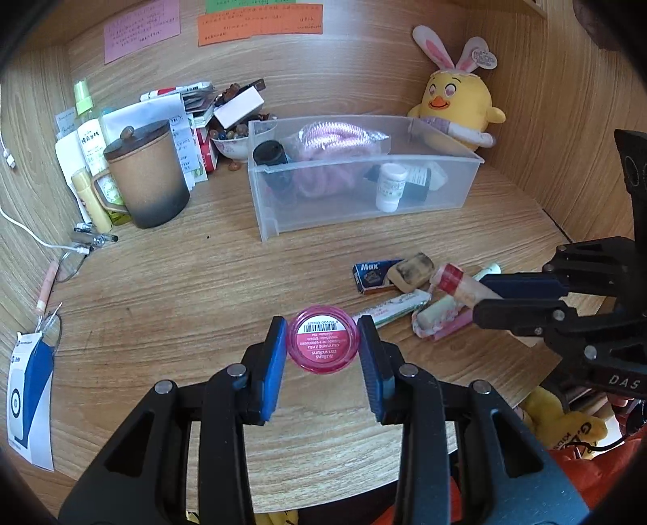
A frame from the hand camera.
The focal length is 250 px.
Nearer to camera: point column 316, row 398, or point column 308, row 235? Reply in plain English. Between point column 316, row 398 and point column 308, row 235, the one that comes first in depth is point column 316, row 398.
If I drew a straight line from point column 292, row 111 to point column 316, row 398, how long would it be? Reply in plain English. The vector from point column 292, row 111 to point column 316, row 398 has a length of 17.3 in.
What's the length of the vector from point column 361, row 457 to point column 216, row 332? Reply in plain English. A string stretched from point column 361, row 457 to point column 216, row 332 would measure 5.3 in.
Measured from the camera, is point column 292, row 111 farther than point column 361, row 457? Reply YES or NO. YES
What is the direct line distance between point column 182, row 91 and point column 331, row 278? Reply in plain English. Point column 182, row 91 and point column 331, row 278 are 12.1 in apart.
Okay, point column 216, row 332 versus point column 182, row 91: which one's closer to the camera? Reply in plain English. Depth-wise, of point column 216, row 332 and point column 182, row 91, the nearer is point column 216, row 332.
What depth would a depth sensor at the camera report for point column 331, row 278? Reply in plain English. The distance between the lens and point column 331, row 278 is 8.2 in.
